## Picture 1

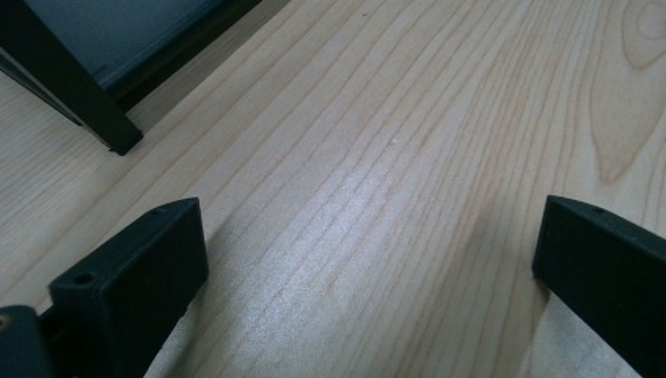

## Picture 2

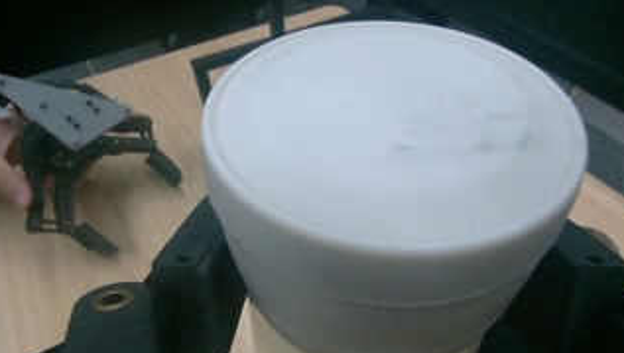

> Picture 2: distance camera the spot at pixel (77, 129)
332 millimeters
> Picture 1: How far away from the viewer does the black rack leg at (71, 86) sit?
94 millimeters
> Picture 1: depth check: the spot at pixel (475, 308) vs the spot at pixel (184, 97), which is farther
the spot at pixel (184, 97)
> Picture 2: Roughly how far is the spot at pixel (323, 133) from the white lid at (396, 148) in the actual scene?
11 millimeters
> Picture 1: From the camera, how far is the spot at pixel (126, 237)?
67 millimeters
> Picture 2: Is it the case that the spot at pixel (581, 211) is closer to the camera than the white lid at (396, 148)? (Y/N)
N
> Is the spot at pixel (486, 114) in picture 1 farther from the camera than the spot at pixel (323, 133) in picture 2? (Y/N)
Y
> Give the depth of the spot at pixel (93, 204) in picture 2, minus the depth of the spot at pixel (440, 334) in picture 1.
337 millimeters
